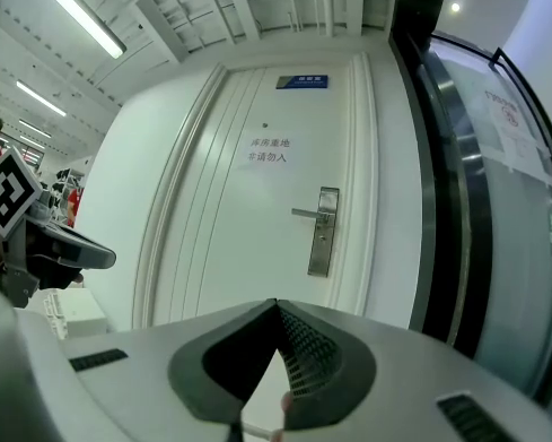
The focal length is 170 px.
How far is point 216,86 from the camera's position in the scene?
962 mm

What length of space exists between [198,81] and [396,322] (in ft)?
5.977

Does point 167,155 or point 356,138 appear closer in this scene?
point 356,138

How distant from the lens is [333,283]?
0.555 metres

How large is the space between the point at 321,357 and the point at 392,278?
58.7cm

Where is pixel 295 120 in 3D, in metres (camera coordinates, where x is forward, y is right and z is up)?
(0.769, 0.094, 0.497)

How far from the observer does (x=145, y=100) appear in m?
1.205

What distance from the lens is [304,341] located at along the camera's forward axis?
7.6cm

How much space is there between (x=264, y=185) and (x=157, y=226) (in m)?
0.592

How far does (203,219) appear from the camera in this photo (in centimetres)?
75.4

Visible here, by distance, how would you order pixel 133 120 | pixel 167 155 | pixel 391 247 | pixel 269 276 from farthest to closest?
pixel 133 120 > pixel 167 155 > pixel 269 276 > pixel 391 247

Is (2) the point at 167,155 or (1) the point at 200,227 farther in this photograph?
(2) the point at 167,155

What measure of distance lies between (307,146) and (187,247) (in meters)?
0.714

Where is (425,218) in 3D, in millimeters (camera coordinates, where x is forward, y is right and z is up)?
(500, 538, 8)

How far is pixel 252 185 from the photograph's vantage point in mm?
735

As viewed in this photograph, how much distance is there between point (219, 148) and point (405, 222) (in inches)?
35.78

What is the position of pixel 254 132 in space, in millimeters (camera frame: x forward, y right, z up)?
(806, -109, 447)

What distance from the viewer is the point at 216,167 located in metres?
0.808

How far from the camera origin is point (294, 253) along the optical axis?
0.628m

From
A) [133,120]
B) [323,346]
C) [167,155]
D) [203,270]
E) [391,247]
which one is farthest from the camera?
[133,120]

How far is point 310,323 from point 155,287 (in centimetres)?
95.9

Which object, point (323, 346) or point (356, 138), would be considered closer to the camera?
point (323, 346)

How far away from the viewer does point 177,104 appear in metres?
0.991
